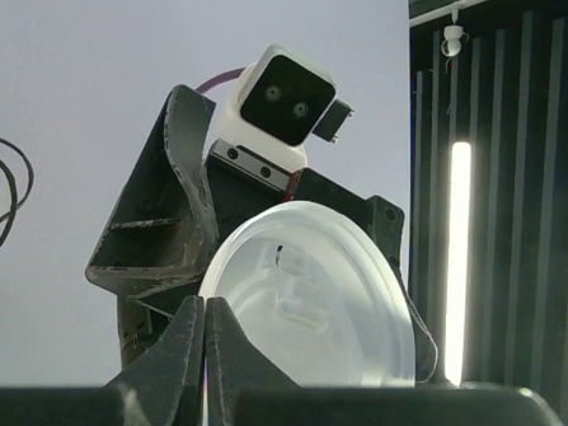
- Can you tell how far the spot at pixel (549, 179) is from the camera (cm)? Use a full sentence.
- The range from the camera to the spot at pixel (549, 179) is 217.8 centimetres.
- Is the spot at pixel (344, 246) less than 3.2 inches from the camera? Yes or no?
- no
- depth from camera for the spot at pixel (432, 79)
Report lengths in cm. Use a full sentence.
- The depth of the spot at pixel (432, 79) is 282.3 centimetres.
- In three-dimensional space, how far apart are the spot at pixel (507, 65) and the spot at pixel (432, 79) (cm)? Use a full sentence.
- Measured in 3D, the distance from the spot at pixel (507, 65) to the spot at pixel (432, 79) is 49.9 centimetres.
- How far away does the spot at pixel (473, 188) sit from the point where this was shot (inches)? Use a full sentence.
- The spot at pixel (473, 188) appears at a camera distance of 102.8 inches.
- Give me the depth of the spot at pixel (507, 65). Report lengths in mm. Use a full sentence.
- Relative to the camera, the spot at pixel (507, 65) sits at a depth of 2360 millimetres.
